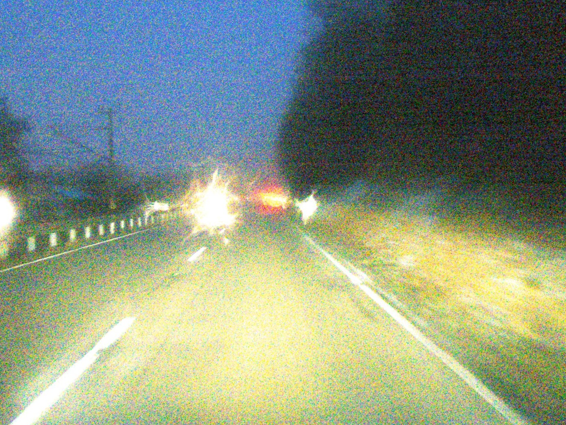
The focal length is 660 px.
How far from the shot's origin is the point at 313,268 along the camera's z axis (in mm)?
14555

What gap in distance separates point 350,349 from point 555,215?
4.50 m

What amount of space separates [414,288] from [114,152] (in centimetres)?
3059

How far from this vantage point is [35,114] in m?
15.9

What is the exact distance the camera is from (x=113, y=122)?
38.4 m

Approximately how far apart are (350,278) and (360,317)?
4.24 metres

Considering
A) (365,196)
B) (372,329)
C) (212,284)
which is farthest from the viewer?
(365,196)

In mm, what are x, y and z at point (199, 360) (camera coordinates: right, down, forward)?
(-820, 1394, 6573)

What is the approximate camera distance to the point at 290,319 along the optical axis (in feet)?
27.6

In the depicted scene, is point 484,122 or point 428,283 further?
point 484,122

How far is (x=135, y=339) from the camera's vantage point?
23.7 feet

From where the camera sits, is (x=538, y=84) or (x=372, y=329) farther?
(x=538, y=84)

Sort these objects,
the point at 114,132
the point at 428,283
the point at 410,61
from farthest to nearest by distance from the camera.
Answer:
1. the point at 114,132
2. the point at 410,61
3. the point at 428,283

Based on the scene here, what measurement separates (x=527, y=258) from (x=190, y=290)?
207 inches

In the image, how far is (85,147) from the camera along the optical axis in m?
38.3

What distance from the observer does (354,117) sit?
4779cm

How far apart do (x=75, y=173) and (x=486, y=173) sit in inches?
411

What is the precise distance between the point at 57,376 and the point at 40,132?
37.8ft

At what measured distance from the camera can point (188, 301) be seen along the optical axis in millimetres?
9838

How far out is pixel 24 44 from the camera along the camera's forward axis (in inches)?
613

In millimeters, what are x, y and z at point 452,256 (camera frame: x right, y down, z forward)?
(3001, 731, 11881)

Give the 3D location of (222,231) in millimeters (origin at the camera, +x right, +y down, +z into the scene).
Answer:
(-2596, 794, 28426)

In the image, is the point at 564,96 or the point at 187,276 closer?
the point at 564,96
